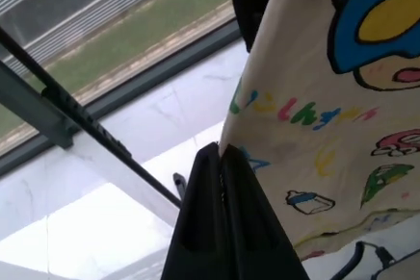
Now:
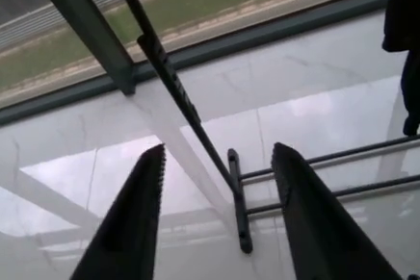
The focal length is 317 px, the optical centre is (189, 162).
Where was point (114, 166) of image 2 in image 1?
[68, 222]
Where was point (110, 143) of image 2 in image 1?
[60, 200]
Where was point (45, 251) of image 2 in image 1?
out of view
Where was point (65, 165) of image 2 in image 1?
[19, 235]
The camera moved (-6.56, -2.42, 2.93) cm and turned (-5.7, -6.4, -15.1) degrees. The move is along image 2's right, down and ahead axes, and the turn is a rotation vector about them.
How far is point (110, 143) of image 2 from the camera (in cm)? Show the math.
Match in image 1: (60, 200)
Lens distortion: small
Corrected for the turn = (60, 200) rotated by (5.7, 6.4, 15.1) degrees = (98, 139)
Shift in x = 98 − 110 = -12 px
Pixels from centre = 98 − 189 = -91 px
Depth = (focal length × move right − pixels from centre × move ahead) / shift = (317 × (-6.56) − (-91) × 2.93) / (-12) = (-2079.52 − (-266.63)) / (-12) = -1812.89 / (-12) = 151.1 cm
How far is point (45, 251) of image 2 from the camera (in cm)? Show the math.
Match in image 1: out of view, so can't triangulate
Estimated depth ≈ 135.1 cm
